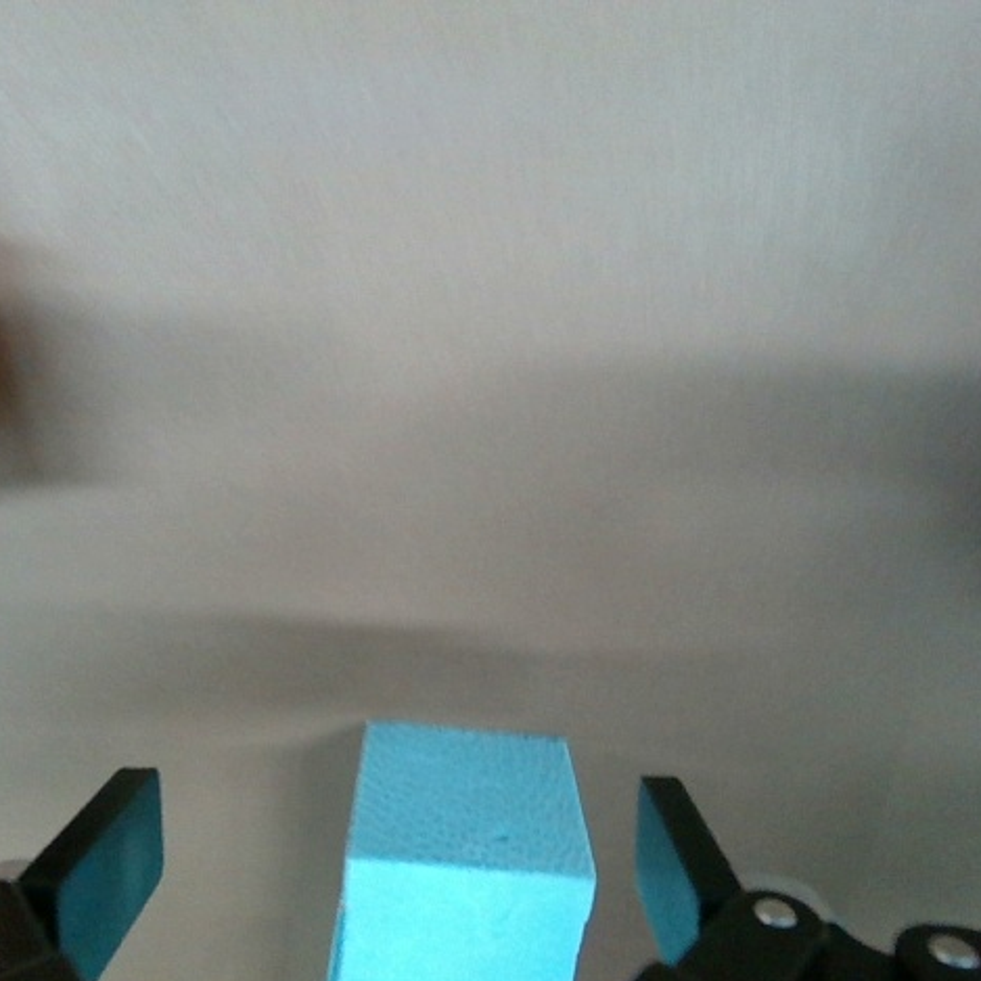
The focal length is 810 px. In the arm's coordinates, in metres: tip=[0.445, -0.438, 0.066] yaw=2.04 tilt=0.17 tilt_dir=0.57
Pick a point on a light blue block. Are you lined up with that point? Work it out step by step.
Light blue block: pixel (465, 858)
Where the gripper would land: (412, 660)
Offset right in the picture ≈ 0.013 m
Offset up in the picture ≈ -0.026 m
Picture right, in the arm's axes = (cos(yaw), sin(yaw)) = (cos(2.04), sin(2.04)) = (-0.452, 0.892)
Picture up, in the arm's axes = (-sin(yaw), cos(yaw)) = (-0.892, -0.452)
Move = offset right × picture right + offset up × picture up = 0.013 × (-0.452, 0.892) + (-0.026) × (-0.892, -0.452) = (0.017, 0.023) m
New position = tip + move = (0.445, -0.438) + (0.017, 0.023) = (0.462, -0.415) m
Distance to move = √(0.017² + 0.023²) = 0.029 m
Lined up (within 0.02 m)? 0.029 ≥ 0.02, so no
